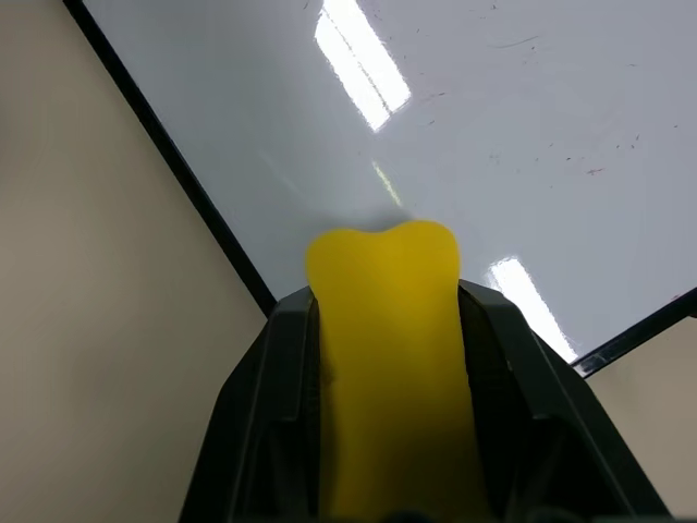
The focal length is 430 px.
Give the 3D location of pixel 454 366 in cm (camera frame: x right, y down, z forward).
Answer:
(2.1, 2.0, 8.2)

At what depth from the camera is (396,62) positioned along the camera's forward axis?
112mm

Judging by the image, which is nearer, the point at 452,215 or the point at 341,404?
the point at 341,404

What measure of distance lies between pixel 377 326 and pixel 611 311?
6.1 cm

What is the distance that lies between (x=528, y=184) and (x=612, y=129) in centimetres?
2.6

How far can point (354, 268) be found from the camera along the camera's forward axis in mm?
88

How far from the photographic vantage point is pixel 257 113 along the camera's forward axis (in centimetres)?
11.2

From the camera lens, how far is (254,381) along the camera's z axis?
66 millimetres

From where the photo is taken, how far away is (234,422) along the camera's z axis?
0.062 metres

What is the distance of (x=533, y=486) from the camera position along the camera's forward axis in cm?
6.3

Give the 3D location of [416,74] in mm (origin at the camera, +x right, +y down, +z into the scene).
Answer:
(19, -49, 112)

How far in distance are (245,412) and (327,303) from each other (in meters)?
0.031

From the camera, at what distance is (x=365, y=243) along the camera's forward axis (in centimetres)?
8.8

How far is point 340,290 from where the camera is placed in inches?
3.47

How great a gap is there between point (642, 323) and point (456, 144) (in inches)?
2.50

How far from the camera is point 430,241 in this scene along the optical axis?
0.292 feet

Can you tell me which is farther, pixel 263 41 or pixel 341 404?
pixel 263 41

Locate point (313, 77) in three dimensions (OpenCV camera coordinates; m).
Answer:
(-0.008, -0.048, 0.112)

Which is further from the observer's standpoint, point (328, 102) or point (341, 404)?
point (328, 102)

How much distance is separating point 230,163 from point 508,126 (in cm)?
7.3
